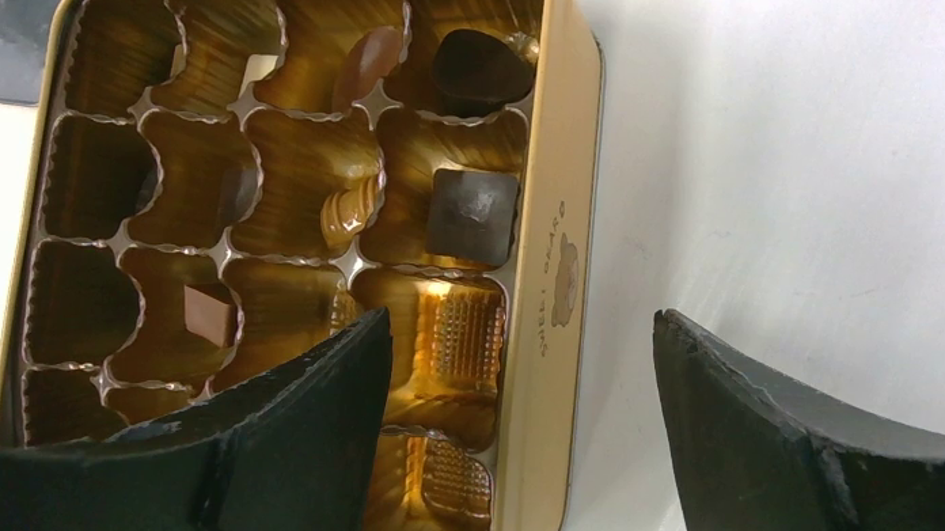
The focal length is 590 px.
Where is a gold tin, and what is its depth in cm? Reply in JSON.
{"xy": [231, 198], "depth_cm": 19.1}
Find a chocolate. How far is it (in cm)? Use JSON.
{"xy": [484, 76], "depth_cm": 17.3}
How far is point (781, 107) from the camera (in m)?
0.170
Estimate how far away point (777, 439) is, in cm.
7.6
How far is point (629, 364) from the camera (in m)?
0.178
